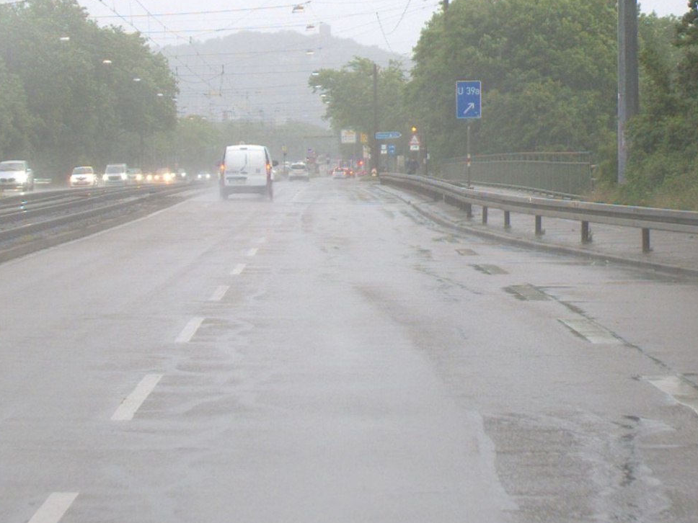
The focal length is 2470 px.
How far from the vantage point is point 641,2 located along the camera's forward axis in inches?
2342

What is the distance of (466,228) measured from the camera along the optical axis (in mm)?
60590

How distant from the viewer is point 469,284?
60668mm

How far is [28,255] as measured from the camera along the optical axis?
117 feet

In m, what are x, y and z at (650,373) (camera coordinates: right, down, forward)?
(2.16, 0.80, 17.75)

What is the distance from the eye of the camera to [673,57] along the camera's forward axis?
186ft

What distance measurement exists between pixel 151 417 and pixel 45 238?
2548cm

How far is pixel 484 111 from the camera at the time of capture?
60.4 meters

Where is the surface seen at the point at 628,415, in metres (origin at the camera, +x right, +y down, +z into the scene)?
(1.69, 0.93, 14.99)

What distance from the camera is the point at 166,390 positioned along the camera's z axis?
1620cm

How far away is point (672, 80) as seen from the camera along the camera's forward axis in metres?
55.5

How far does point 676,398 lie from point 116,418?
3782 millimetres

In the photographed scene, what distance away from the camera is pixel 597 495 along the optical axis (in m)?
11.3

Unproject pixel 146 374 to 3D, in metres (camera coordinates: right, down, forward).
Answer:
(-1.43, 0.79, 17.49)
